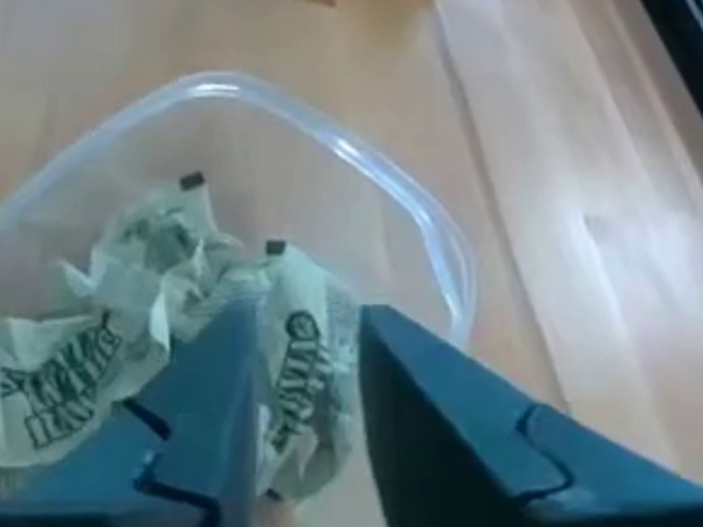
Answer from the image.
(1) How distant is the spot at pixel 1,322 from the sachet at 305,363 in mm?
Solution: 64 mm
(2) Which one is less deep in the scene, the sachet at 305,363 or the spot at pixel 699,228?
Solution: the sachet at 305,363
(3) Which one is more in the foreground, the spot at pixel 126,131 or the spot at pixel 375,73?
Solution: the spot at pixel 126,131
